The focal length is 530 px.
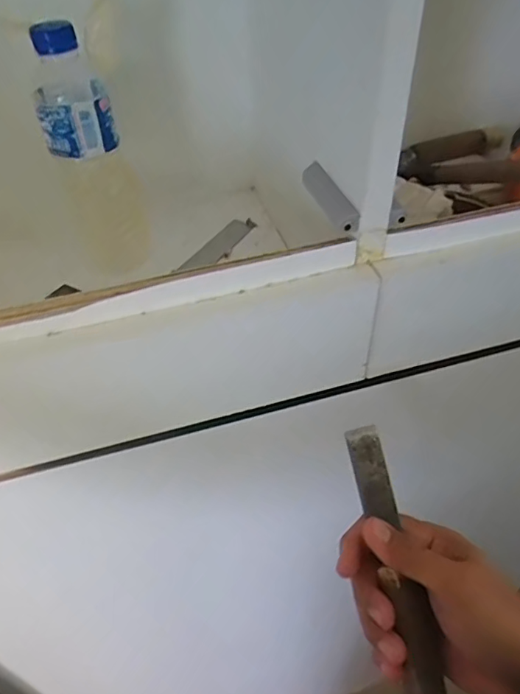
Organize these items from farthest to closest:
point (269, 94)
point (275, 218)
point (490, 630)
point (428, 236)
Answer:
point (275, 218) > point (269, 94) > point (428, 236) > point (490, 630)

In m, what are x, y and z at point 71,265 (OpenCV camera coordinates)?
(-0.182, -0.079, 0.512)

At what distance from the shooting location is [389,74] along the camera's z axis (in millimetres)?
313

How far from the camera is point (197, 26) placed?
1.745ft

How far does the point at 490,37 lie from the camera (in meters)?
0.559

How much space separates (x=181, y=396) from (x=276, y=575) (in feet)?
1.748

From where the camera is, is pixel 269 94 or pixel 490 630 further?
pixel 269 94

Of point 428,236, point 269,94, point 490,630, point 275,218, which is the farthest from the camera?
point 275,218

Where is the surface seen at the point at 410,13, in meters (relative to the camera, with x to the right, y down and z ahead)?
(0.078, -0.173, 0.275)

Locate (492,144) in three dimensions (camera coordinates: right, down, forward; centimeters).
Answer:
(28.7, -25.0, 65.3)

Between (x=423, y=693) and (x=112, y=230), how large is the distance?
440mm

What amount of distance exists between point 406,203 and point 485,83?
0.278m

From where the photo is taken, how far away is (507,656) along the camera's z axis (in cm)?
32.1

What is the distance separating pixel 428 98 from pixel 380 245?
0.618 m

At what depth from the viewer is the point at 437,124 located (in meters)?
0.899

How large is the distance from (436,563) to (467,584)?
0.067ft

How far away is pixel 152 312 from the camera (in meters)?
0.345

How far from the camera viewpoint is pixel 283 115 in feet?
1.608

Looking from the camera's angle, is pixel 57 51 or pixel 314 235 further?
pixel 314 235

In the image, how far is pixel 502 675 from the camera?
327mm

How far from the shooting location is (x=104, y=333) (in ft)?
1.135

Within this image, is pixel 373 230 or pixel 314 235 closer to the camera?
pixel 373 230
